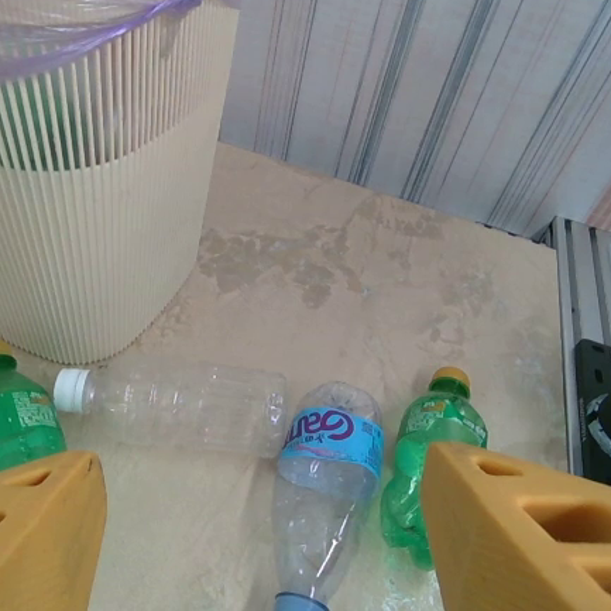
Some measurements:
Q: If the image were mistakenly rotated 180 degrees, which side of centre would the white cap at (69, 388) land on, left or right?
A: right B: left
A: A: right
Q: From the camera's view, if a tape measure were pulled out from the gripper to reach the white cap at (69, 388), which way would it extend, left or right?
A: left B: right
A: A: left
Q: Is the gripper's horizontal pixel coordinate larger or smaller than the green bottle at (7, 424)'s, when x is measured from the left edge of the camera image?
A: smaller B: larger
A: B: larger
